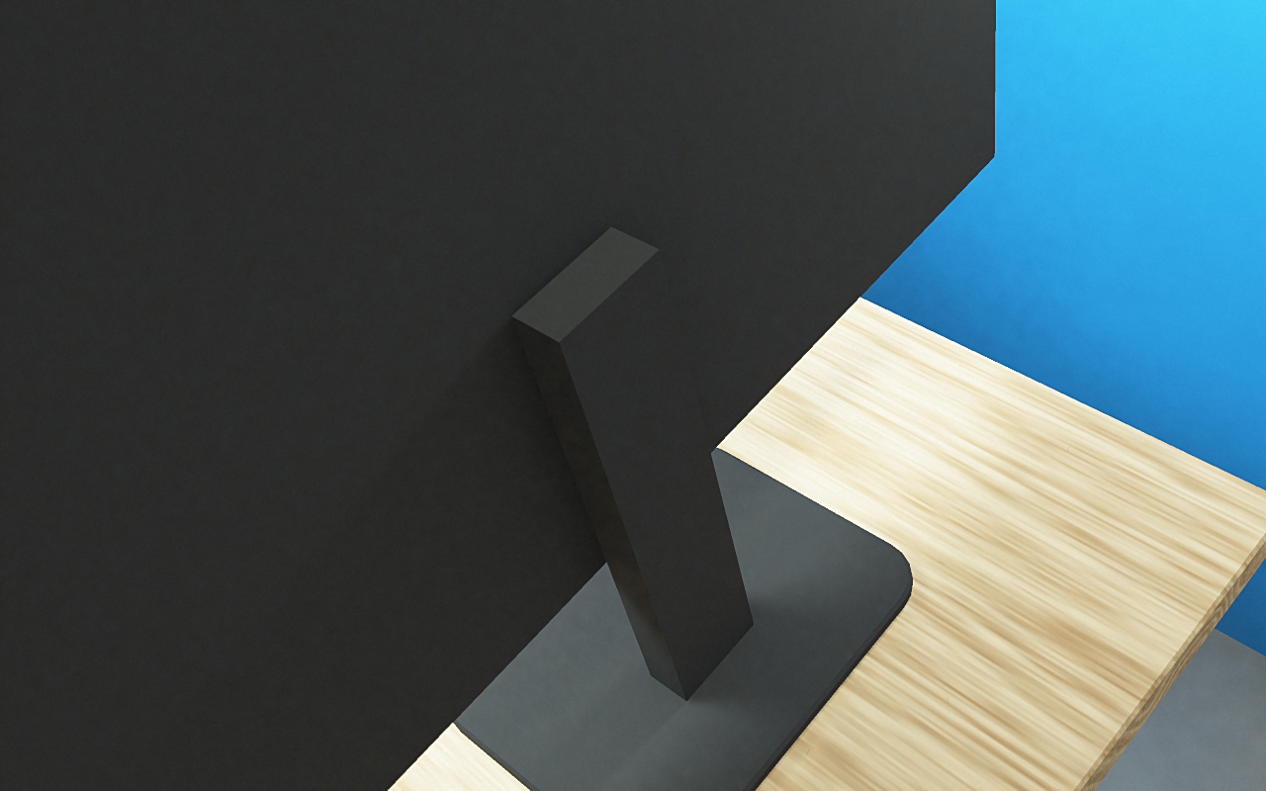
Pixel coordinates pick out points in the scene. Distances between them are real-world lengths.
Distance, the spot at [880, 606] to the spot at [738, 367]? Roughly is fine. 16 centimetres.
Need depth of the spot at [738, 367] from the camera. Roughly is fine. 61 centimetres.
How far off is the spot at [130, 418] from whoever took this picture? Roughly is fine. 37 centimetres.
checking depth order, the spot at [329, 13] or the spot at [315, 605] nearer the camera? The spot at [329, 13].
Please tell me the depth of the spot at [813, 536] as seen from the camera. Roughly is fine. 71 centimetres.
